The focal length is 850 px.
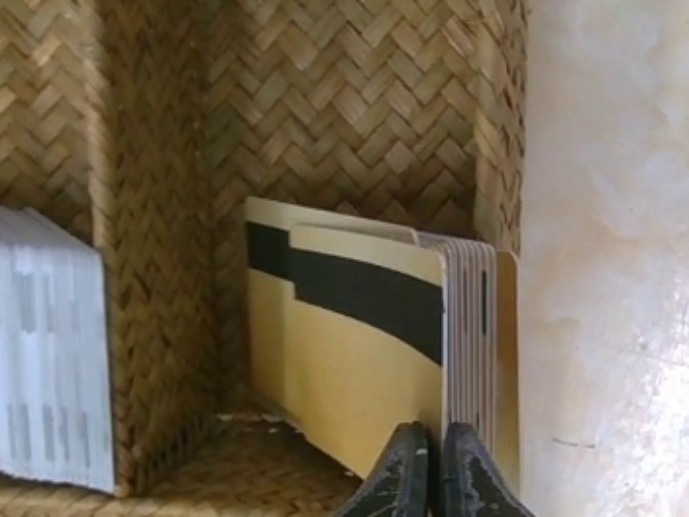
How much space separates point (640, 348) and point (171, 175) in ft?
0.437

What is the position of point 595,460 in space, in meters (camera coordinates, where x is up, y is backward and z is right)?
(-0.059, -0.237, 0.073)

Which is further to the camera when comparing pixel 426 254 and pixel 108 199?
pixel 108 199

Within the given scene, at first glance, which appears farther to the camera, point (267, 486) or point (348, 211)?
point (348, 211)

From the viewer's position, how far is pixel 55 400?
0.193 m

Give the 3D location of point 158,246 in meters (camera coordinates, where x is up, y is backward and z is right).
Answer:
(0.002, -0.211, -0.043)

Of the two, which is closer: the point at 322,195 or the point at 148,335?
the point at 148,335

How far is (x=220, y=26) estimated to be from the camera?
0.238 m

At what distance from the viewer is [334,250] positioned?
184 millimetres

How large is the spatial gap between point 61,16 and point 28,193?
0.050 meters

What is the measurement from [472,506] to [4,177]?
0.199 m

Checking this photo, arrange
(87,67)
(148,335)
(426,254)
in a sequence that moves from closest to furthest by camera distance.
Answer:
(426,254) → (87,67) → (148,335)

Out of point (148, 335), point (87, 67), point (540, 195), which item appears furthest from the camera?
point (540, 195)

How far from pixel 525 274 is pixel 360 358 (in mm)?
76

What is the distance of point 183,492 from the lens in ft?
0.663

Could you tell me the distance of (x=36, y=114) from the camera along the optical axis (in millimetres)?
253

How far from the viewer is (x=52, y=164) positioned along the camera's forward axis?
25.3 centimetres

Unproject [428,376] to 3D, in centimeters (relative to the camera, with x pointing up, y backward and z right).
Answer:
(-2.1, -14.9, 1.5)

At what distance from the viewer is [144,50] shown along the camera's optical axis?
0.205m

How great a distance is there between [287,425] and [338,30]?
0.107 m

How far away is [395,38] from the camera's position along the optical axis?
228mm

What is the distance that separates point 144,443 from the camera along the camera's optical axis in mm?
200

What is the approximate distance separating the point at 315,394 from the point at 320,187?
0.209 ft
